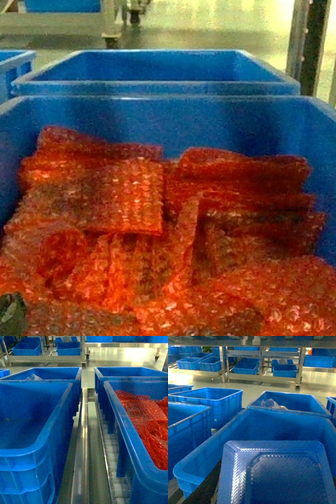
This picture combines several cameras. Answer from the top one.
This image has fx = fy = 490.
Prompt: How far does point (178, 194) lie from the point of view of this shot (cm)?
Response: 46.4 cm

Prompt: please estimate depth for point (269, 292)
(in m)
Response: 0.292 m

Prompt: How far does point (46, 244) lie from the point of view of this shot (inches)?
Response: 14.0 in

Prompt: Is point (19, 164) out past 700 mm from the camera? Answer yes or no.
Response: no

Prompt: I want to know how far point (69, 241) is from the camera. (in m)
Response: 0.363 m

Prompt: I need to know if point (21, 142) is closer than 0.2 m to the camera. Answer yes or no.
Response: no

